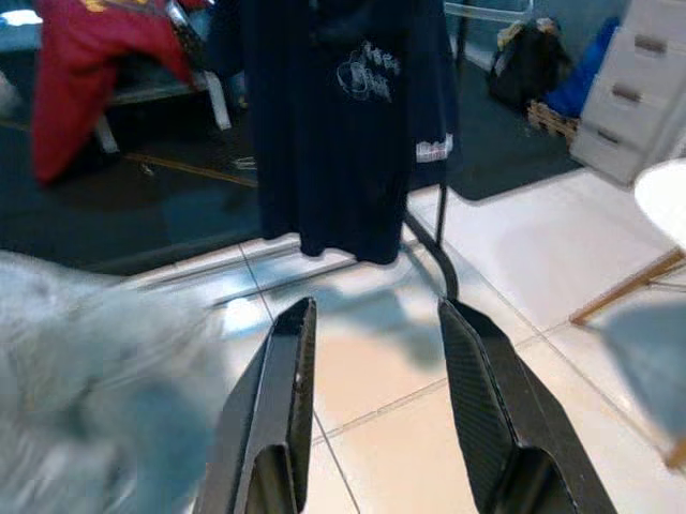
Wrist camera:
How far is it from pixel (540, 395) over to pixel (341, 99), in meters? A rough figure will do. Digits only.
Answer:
0.68
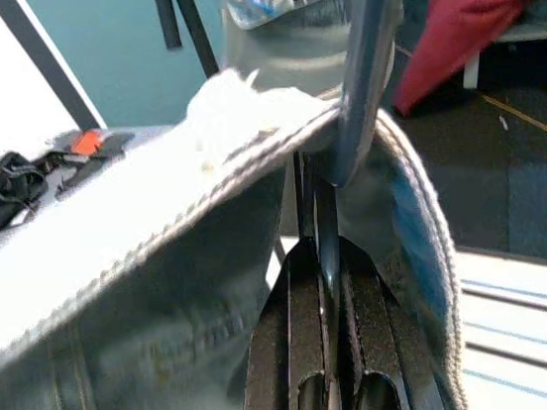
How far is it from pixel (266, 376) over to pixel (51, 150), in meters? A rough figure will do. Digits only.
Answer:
1.28
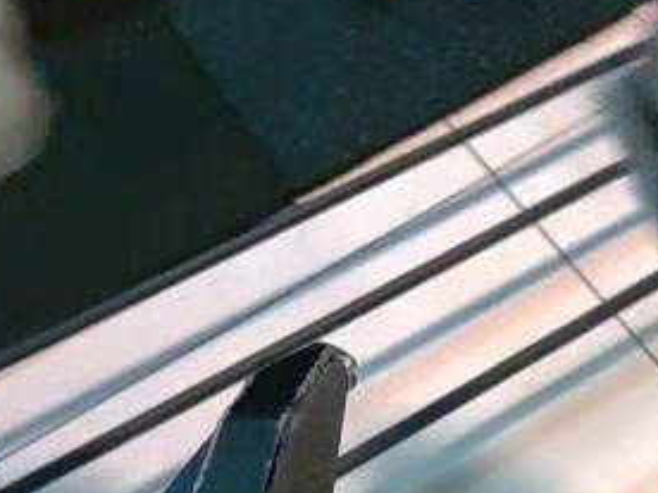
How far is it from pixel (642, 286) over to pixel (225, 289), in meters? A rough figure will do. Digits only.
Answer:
0.40
